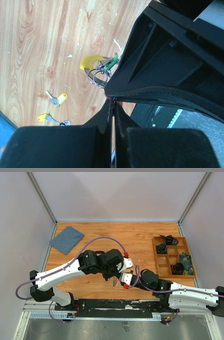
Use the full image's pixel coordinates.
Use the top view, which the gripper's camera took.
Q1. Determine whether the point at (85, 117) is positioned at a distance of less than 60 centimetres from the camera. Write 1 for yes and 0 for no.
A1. 1

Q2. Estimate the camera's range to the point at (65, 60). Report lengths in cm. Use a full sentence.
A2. In this image, the depth of the point at (65, 60) is roughly 39.0 centimetres.

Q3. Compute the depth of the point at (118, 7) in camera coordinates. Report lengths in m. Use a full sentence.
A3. The depth of the point at (118, 7) is 0.328 metres.

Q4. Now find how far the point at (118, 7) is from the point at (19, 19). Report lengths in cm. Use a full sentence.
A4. The estimated distance from the point at (118, 7) to the point at (19, 19) is 26.9 centimetres.

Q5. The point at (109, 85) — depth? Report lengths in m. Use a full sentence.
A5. The camera is separated from the point at (109, 85) by 0.132 metres.

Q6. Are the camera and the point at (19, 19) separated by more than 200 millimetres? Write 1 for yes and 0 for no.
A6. 1

